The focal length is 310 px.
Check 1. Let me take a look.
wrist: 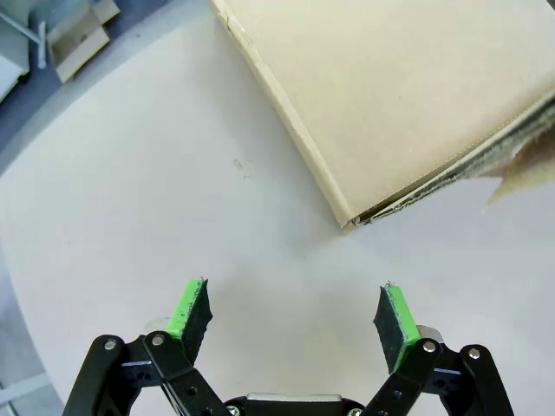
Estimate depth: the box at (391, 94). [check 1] Somewhere near 0.239 meters.
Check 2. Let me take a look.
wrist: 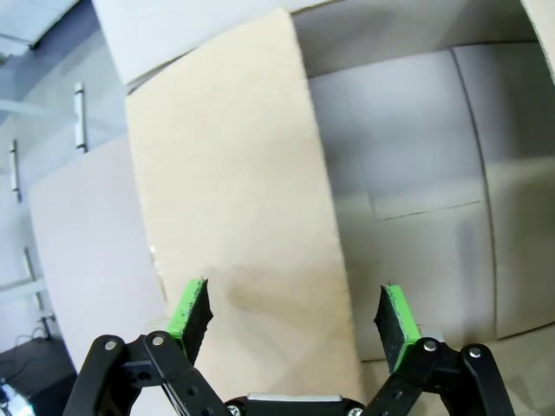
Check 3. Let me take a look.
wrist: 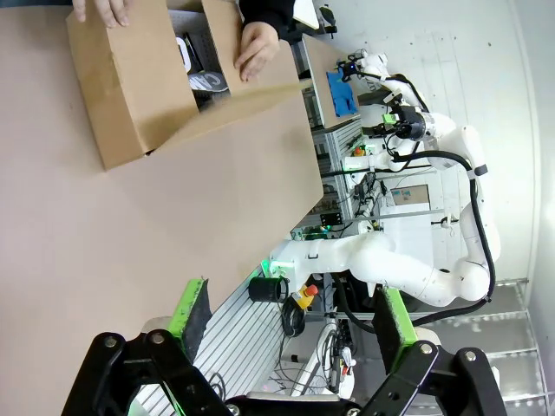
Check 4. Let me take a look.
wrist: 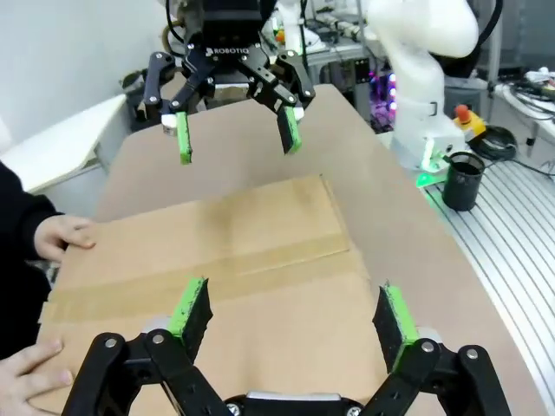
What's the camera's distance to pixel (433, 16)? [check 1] Estimated at 0.242 meters.
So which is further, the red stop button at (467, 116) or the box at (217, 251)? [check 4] The red stop button sits farther back.
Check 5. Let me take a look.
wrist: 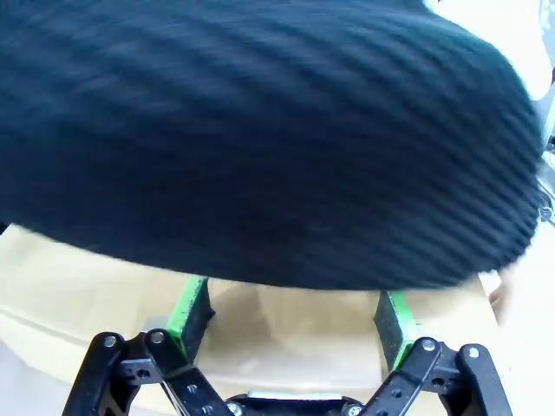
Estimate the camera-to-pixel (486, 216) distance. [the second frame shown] The depth is 0.211 meters.
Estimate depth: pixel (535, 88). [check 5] Estimated at 0.406 meters.
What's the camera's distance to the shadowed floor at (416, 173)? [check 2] Approximately 0.226 meters.
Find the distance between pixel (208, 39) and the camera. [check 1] Somewhere near 0.269 meters.
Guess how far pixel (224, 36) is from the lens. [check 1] Somewhere near 0.267 meters.
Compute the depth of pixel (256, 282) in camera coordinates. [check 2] 0.150 meters.
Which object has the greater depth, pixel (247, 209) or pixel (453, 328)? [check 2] My answer is pixel (453, 328).
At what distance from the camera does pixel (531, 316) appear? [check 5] Its depth is about 0.255 meters.
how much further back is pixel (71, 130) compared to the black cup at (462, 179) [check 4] 0.482 meters farther.
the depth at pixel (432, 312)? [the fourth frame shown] 0.314 meters, roughly.
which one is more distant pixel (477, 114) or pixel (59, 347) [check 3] Pixel (477, 114), it's more distant.
